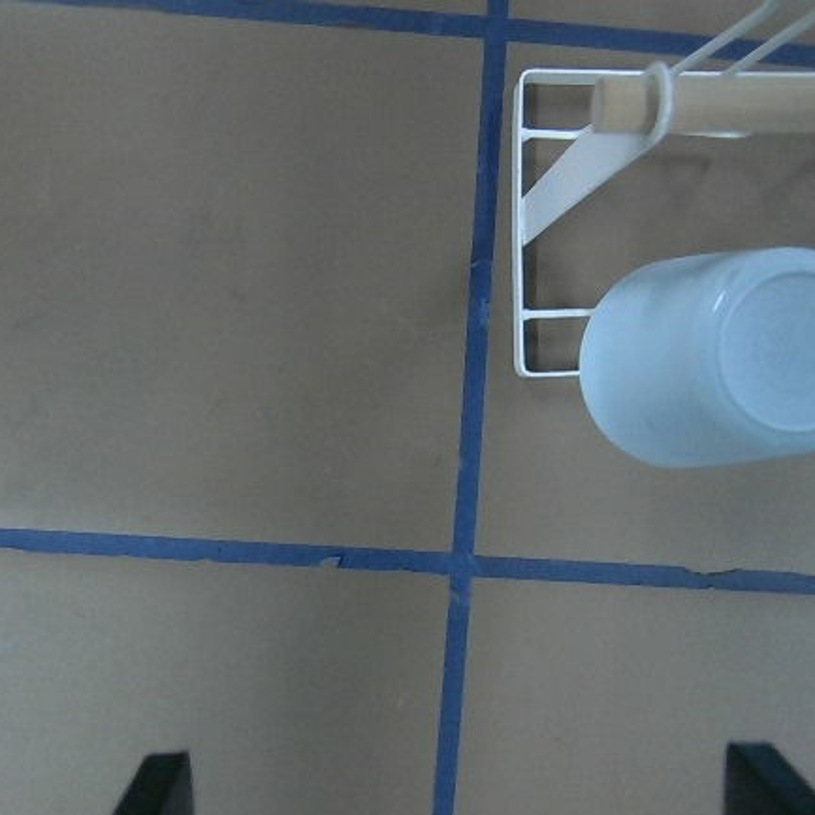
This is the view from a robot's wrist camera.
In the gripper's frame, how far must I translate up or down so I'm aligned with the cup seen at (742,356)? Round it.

8cm up

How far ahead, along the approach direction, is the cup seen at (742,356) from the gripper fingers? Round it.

9cm

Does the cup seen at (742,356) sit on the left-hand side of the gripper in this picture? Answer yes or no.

no

